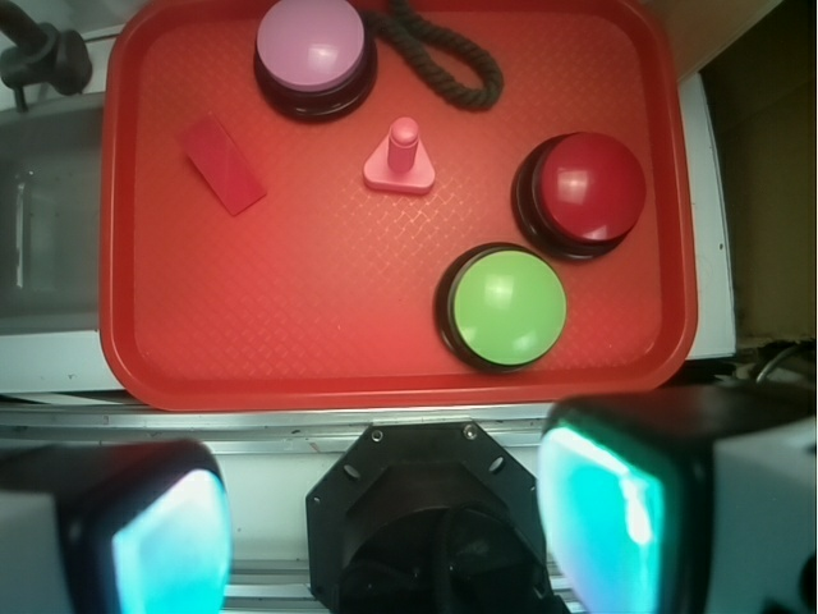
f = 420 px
Depth to the green button at (508, 303), please. 260 millimeters
In the real world, how wide is the red wedge at (221, 165)? 32 millimeters
How wide does the hand have to open to take the red-topped button at (588, 187)? 74 millimeters
What's the 3D distance the orange-red tray at (320, 347) to the pink-topped button at (312, 51)? 193 millimeters
